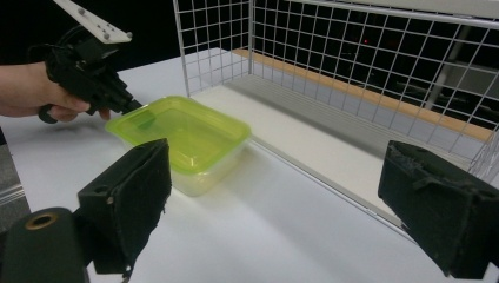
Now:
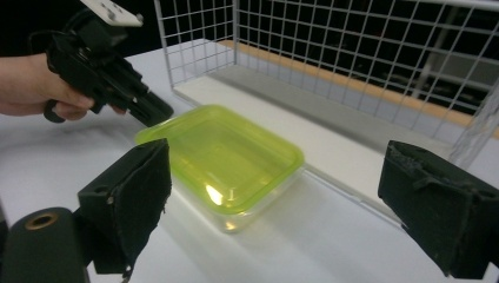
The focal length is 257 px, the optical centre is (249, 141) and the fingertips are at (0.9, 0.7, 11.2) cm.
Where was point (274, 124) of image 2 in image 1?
[289, 135]
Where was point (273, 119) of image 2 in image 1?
[288, 130]
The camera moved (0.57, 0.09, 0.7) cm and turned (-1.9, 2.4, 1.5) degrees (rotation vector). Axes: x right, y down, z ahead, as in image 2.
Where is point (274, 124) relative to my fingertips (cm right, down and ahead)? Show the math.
In image 1: (289, 135)
Lens distortion: small
Corrected for the turn = (289, 135) rotated by (1.9, -2.4, -1.5) degrees = (278, 126)
Shift in x = 278 - 274 = 4 px, too small to triangulate
Estimated depth: about 35.5 cm
Right of the camera: about 3.6 cm
Down from the camera: about -2.3 cm
Offset = (right, down, depth) - fingertips = (3.6, -2.3, 35.5) - (0.9, 0.7, 11.2) = (2.7, -3.0, 24.3) cm
Between the fingers? no
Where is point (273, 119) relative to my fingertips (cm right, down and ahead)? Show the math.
In image 1: (288, 130)
Lens distortion: small
Corrected for the turn = (288, 130) rotated by (1.9, -2.4, -1.5) degrees = (277, 121)
Shift in x = 277 - 273 = 4 px, too small to triangulate
Estimated depth: about 36.3 cm
Right of the camera: about 3.5 cm
Down from the camera: about -3.0 cm
Offset = (right, down, depth) - fingertips = (3.5, -3.0, 36.3) - (0.9, 0.7, 11.2) = (2.6, -3.7, 25.1) cm
Between the fingers? no
